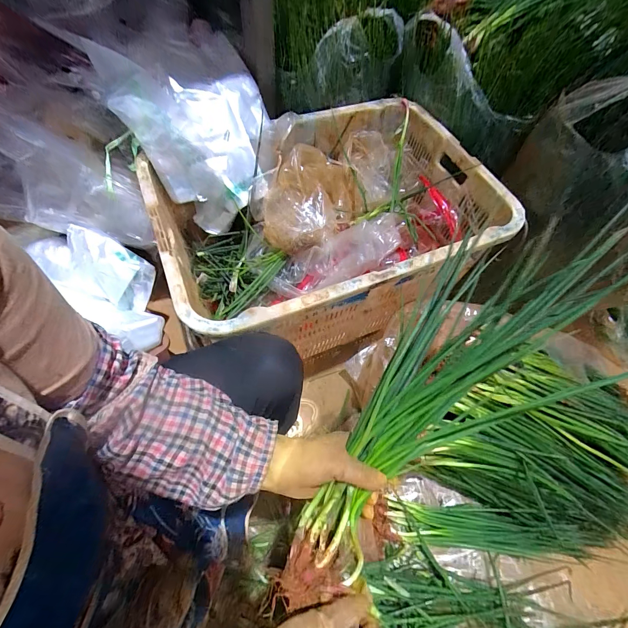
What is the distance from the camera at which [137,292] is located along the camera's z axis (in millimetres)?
711

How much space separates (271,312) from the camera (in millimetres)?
491

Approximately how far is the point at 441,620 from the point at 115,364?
69.7cm

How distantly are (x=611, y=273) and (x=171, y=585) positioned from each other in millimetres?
847

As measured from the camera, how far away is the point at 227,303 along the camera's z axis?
739mm

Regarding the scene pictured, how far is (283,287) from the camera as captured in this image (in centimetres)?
72.9

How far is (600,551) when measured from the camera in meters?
0.633

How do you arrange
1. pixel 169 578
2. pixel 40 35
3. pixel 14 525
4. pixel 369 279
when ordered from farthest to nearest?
pixel 40 35 > pixel 369 279 > pixel 169 578 > pixel 14 525

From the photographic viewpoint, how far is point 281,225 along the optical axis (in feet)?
2.187

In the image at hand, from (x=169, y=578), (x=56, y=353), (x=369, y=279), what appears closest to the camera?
(x=56, y=353)

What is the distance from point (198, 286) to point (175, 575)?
19.17 inches

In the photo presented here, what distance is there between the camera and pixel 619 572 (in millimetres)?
664

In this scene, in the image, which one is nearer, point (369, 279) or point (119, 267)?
point (369, 279)

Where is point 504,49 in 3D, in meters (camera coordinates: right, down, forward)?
(0.389, -0.539, 0.662)

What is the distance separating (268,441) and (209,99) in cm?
66.2

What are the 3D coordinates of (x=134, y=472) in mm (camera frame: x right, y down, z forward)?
(-172, 152, 311)

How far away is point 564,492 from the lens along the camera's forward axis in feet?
1.959

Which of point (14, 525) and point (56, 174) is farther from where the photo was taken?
point (56, 174)

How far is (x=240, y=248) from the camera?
0.760 meters

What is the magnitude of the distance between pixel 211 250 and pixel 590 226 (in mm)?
768

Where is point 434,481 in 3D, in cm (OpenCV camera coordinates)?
(26.6, 37.1, 71.8)

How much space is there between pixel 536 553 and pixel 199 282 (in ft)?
2.833

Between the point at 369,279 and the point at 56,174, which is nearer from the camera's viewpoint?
the point at 369,279
